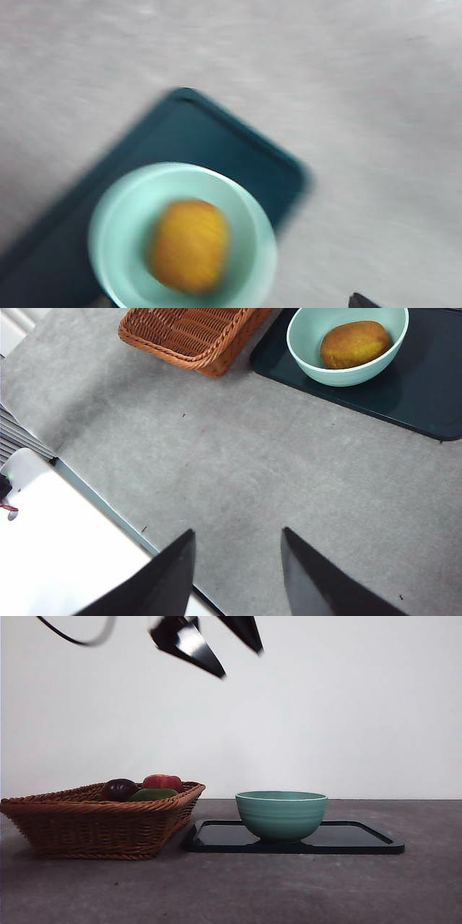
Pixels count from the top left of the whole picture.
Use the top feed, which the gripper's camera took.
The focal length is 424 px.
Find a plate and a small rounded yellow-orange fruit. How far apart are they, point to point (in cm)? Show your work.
Plate: at (135, 252), depth ≈ 33.2 cm
Small rounded yellow-orange fruit: at (188, 245), depth ≈ 30.6 cm
Difference in the image plane ≈ 4.4 cm
Depth difference = 33.2 - 30.6 = 2.6 cm
Total distance = sqrt(difference in the image plane^2 + depth difference^2) = sqrt(4.4^2 + 2.6^2) = 5.1 cm
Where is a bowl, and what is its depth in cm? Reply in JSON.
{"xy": [117, 230], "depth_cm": 31.2}
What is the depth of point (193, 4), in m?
0.466
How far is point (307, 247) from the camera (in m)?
0.371
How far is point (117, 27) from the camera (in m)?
0.436
